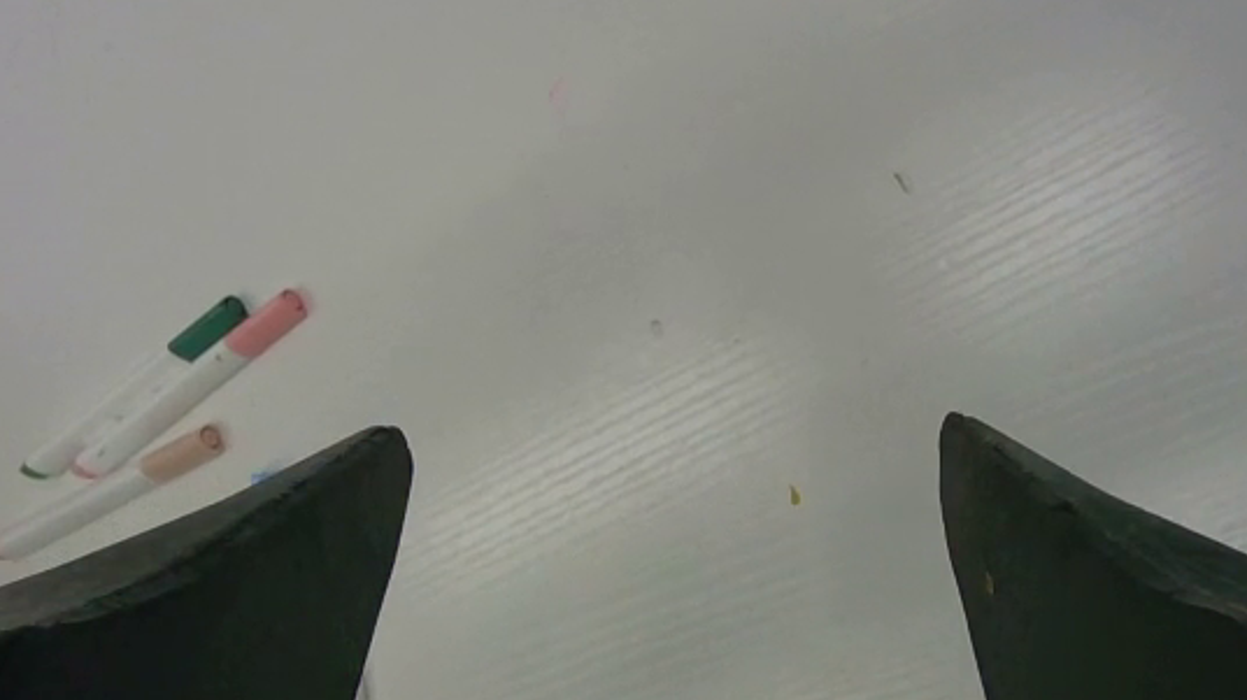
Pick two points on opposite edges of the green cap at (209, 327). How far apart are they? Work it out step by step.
Actual size ≈ 3.3 cm
Endpoints: (176, 355), (241, 303)
Size in pixels = √((241 - 176)² + (355 - 303)²) = 83 px
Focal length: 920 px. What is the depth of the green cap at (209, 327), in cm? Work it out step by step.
Distance from the camera = focal length × actual size / size in pixels = 920 × 3.3 / 83 = 36.6 cm
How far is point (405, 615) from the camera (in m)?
0.326
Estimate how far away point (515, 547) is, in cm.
31.5
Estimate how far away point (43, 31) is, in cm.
39.1
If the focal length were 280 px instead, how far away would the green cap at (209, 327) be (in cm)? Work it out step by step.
Distance from the camera = focal length × actual size / size in pixels = 280 × 3.3 / 83 = 11.1 cm
